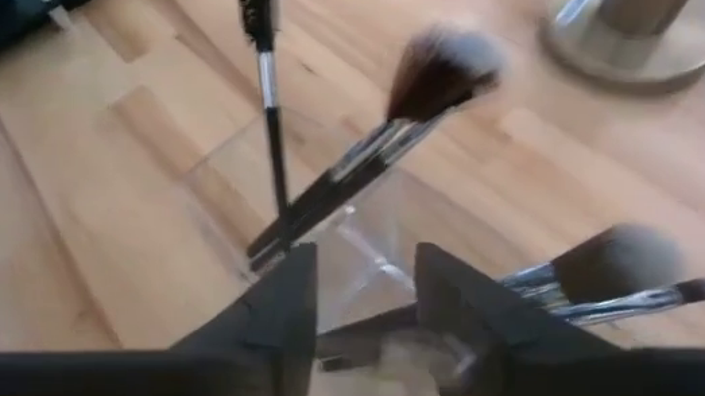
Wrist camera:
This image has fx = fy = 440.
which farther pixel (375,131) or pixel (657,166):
Pixel (657,166).
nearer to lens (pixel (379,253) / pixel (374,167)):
Pixel (374,167).
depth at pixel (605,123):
9.9 inches.
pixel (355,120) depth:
10.5 inches.
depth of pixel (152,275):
8.9 inches.
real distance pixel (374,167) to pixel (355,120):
4.8 inches.
